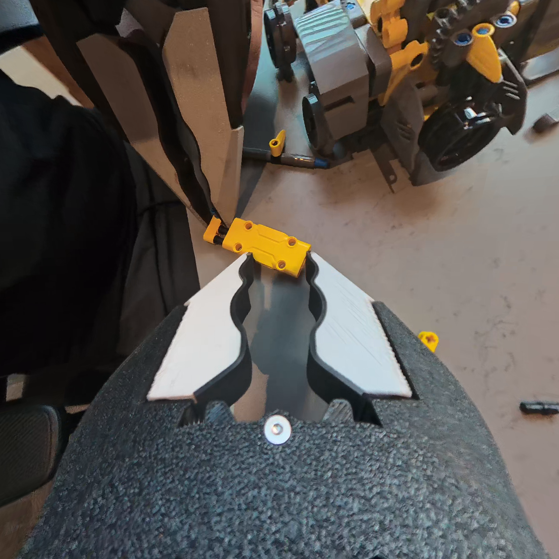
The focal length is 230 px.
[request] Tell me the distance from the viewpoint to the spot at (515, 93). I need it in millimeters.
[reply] about 112 millimeters
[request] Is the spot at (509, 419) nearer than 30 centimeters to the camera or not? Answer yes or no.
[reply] yes
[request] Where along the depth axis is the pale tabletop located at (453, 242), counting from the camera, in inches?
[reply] about 5.5 inches
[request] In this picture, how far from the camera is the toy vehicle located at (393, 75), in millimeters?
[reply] about 114 millimeters
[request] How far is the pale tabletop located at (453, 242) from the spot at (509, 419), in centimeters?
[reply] about 9.7 centimeters
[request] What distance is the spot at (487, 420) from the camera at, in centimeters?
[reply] about 12.0 centimeters
